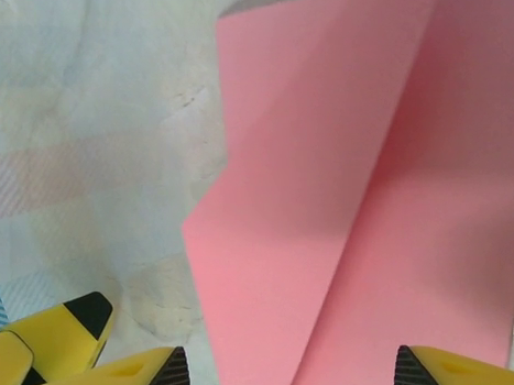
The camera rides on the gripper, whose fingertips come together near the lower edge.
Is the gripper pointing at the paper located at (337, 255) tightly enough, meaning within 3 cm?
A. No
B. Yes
B.
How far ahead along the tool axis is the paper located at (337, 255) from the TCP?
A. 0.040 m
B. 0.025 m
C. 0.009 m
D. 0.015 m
A.
